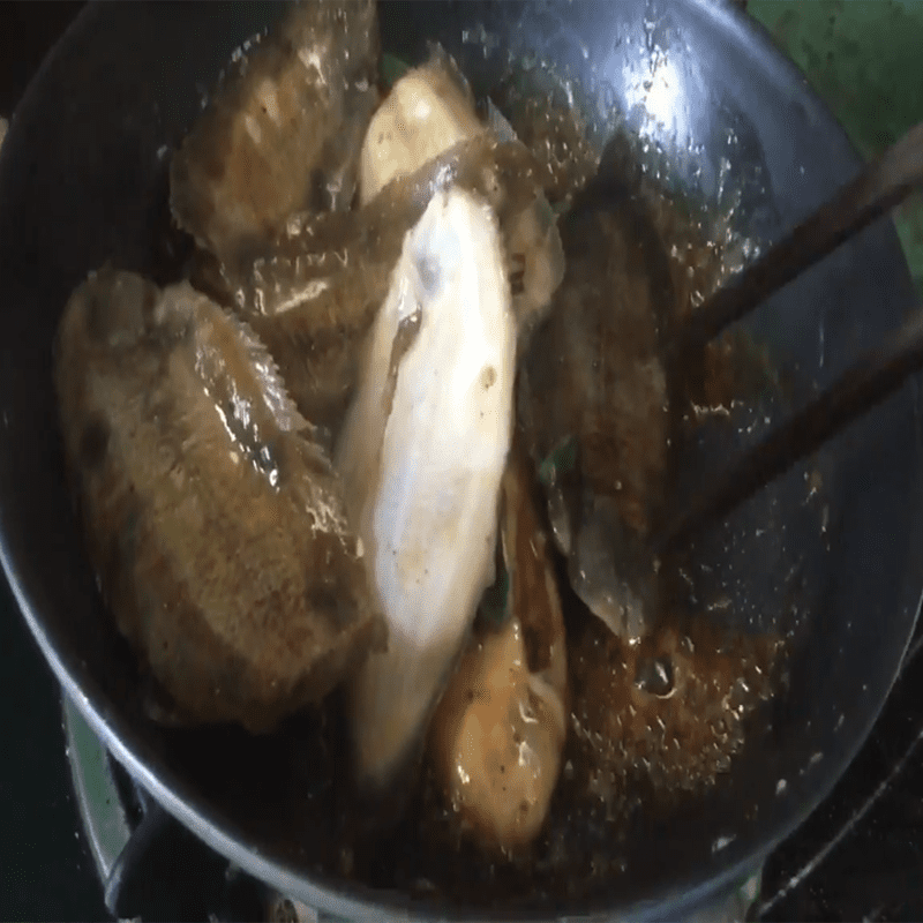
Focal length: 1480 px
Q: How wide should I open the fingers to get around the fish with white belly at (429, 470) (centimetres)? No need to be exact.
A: ~5 cm
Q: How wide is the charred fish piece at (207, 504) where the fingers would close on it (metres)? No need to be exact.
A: ~0.07 m
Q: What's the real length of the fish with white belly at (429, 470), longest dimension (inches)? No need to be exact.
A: ~7 in
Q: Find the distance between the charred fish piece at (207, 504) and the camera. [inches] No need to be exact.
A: ~17 in
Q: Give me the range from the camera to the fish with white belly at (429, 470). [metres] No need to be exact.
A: ~0.45 m
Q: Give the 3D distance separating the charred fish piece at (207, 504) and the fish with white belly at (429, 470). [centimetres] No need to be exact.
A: ~7 cm
